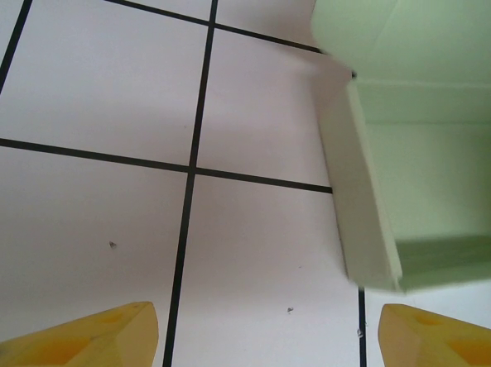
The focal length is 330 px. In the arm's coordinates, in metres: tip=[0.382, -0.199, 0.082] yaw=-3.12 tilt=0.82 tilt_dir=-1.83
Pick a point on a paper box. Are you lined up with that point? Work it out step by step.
Paper box: at (430, 182)
Going straight down, the gripper lands at: (224, 314)
Offset right in the picture: about 0.133 m
Offset up in the picture: about 0.083 m
Picture right, in the arm's axes = (cos(yaw), sin(yaw)) = (cos(-3.12), sin(-3.12)) = (-1.000, -0.022)
Picture up, in the arm's axes = (-sin(yaw), cos(yaw)) = (0.022, -1.000)
Move = offset right * picture right + offset up * picture up = 0.133 * (-1.000, -0.022) + 0.083 * (0.022, -1.000) = (-0.131, -0.086) m
Goal = tip + move = (0.382, -0.199) + (-0.131, -0.086) = (0.251, -0.285) m
Length of the move = sqrt((-0.131)^2 + (-0.086)^2) = 0.157 m
Lined up (within 0.02 m)? 0.157 >= 0.02, so no
